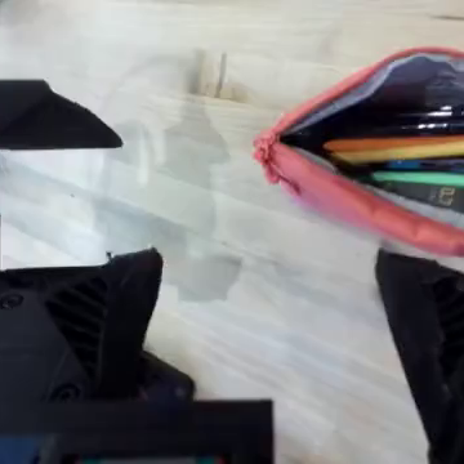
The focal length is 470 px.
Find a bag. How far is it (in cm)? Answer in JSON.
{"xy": [438, 76], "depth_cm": 29.9}
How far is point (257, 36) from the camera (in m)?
0.452
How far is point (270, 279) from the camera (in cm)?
44.4
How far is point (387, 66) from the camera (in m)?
0.286
